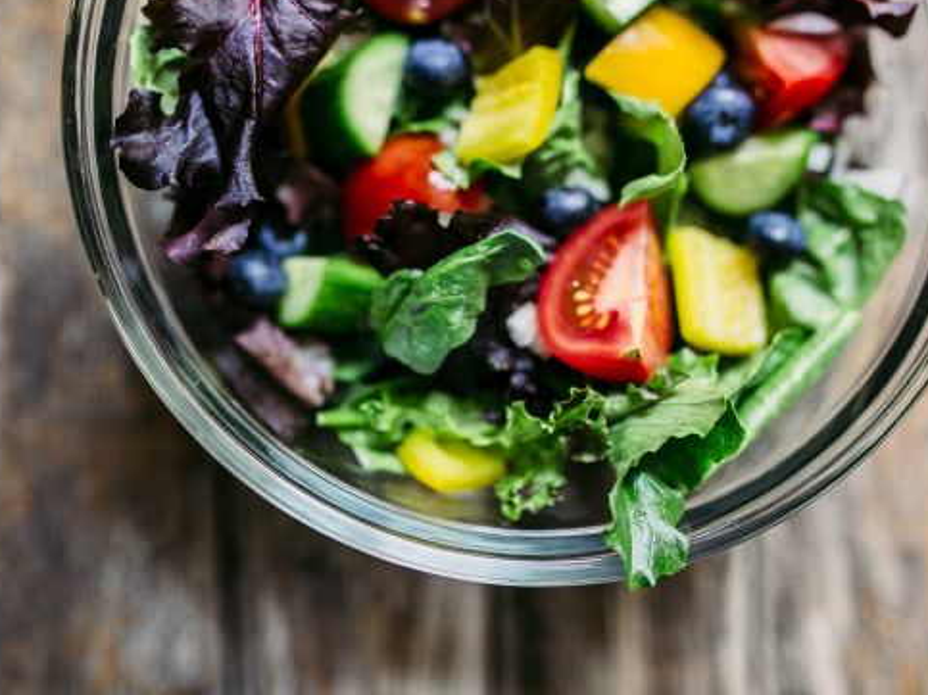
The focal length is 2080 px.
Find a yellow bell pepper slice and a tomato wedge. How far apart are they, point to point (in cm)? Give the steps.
Yellow bell pepper slice: at (659, 60), depth ≈ 43.1 cm
Tomato wedge: at (610, 298), depth ≈ 42.3 cm
Gap across the image ≈ 5.1 cm
Depth gap = 43.1 - 42.3 = 0.8 cm
Total distance = sqrt(gap across the image^2 + depth gap^2) = sqrt(5.1^2 + 0.8^2) = 5.2 cm
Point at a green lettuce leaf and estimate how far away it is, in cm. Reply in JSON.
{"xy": [446, 298], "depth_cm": 41.3}
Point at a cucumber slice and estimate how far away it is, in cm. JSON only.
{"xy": [354, 100], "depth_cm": 43.0}
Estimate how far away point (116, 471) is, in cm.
48.7
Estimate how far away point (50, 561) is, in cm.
48.8
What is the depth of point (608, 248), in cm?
42.9
